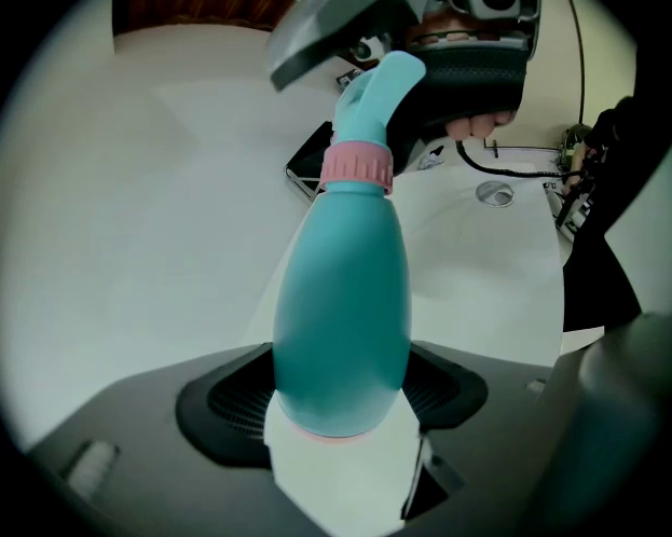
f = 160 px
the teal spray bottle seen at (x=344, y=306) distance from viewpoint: 2.3 inches.
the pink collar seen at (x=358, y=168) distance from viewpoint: 2.2 inches.
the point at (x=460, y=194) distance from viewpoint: 9.0 inches.
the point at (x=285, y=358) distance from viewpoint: 2.5 inches.
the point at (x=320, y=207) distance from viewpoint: 2.4 inches.
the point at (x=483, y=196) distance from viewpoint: 7.8 inches.
